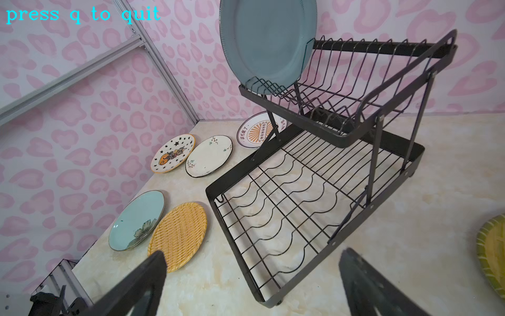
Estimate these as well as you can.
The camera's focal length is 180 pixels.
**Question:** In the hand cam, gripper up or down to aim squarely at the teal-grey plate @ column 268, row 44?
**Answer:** up

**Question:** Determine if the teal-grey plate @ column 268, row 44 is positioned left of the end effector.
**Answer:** no

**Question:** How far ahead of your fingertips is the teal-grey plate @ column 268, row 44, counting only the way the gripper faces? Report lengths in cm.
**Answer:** ~35.1 cm

